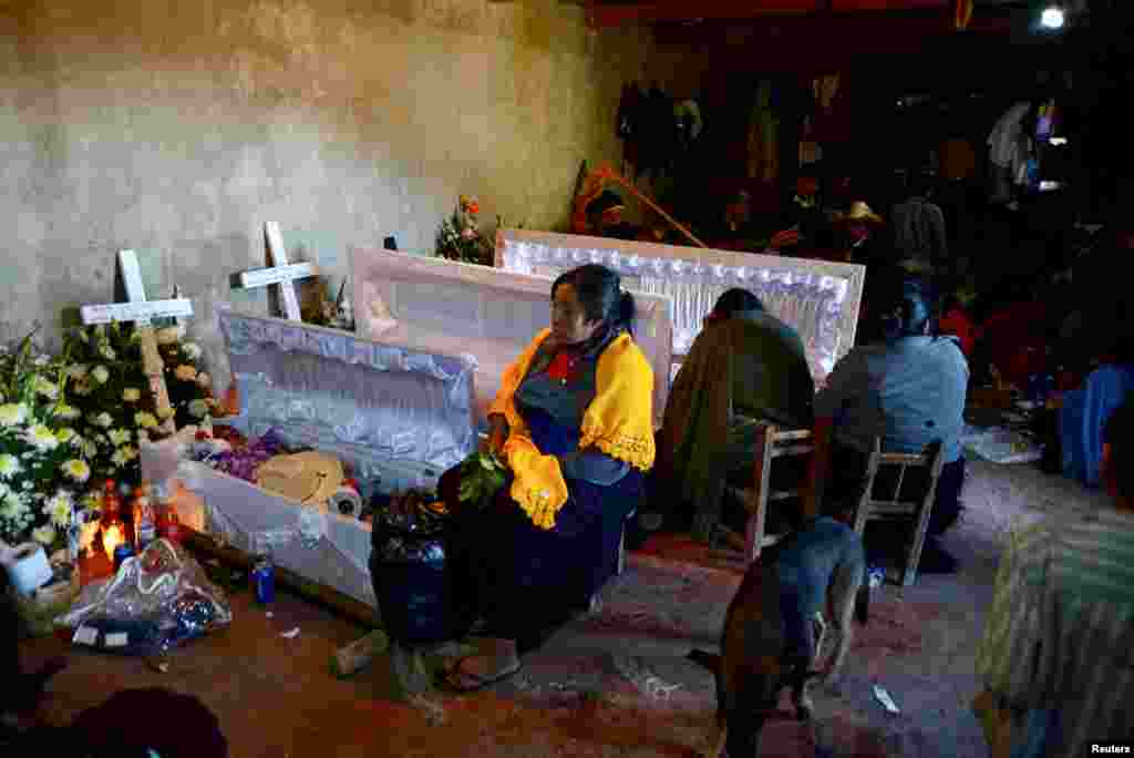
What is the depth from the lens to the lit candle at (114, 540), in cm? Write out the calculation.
Edges: (109, 523), (117, 562)
Physical size across the line of sight ≈ 17.6 cm
Apparent size = √((117 − 109)² + (562 − 523)²) = 40 px
Focal length ≈ 790 px
Distance from the camera = focal length × physical size ÷ apparent size = 790 × 17.6 ÷ 40 = 347.6 cm
